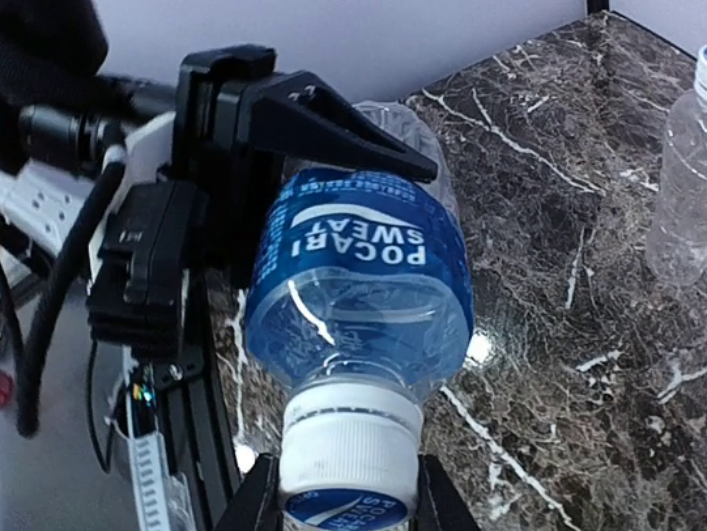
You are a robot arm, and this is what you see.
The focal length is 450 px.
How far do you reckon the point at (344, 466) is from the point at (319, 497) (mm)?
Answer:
8 mm
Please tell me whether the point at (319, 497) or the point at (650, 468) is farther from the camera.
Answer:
the point at (650, 468)
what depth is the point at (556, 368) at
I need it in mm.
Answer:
326 mm
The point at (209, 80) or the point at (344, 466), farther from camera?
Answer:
the point at (209, 80)
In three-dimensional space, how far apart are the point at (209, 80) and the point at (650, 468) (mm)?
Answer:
361 mm
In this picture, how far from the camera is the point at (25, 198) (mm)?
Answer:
340 mm
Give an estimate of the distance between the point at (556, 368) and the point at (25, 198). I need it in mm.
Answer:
492 mm
